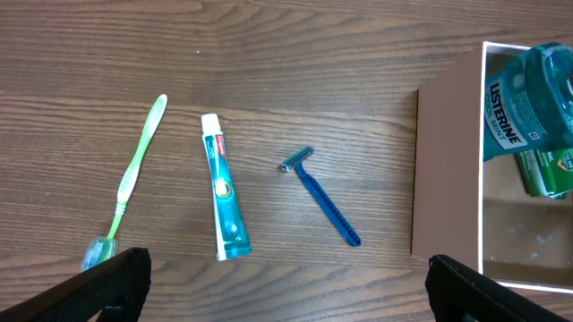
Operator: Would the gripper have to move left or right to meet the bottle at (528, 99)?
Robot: Right
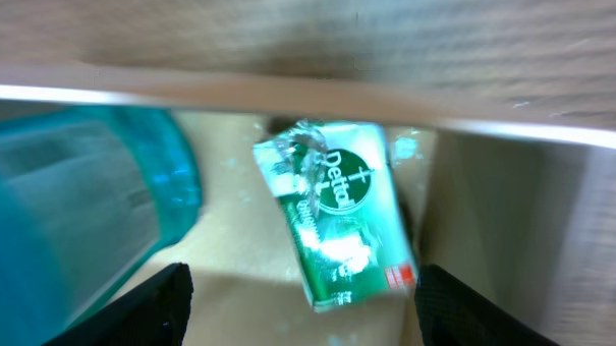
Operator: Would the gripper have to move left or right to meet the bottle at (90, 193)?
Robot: Left
